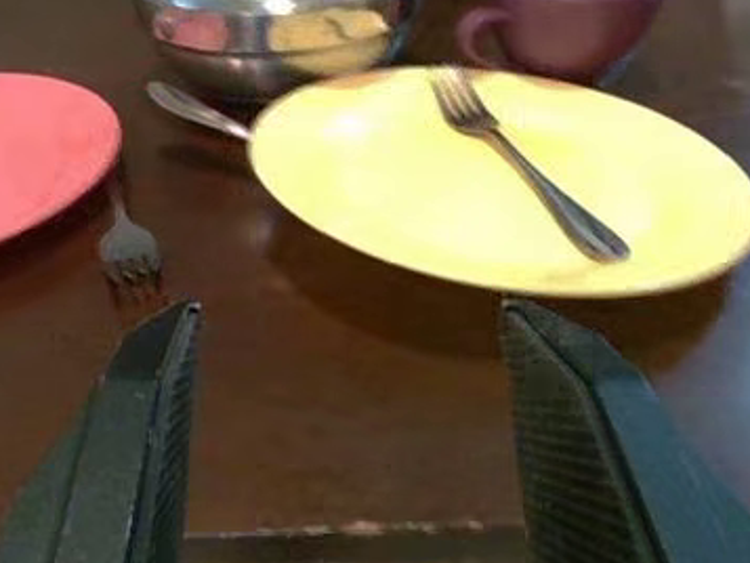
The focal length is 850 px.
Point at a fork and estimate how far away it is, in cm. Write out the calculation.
Location: (127, 248)
Opposite edges: (99, 242), (156, 242)
Size in pixels = 156 - 99 = 57 px
Physical size ≈ 2.5 cm
Depth = focal length · physical size / size in pixels = 850 · 2.5 / 57 = 37.3 cm
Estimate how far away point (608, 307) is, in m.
0.32
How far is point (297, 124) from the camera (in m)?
0.41
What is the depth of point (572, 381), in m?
0.09
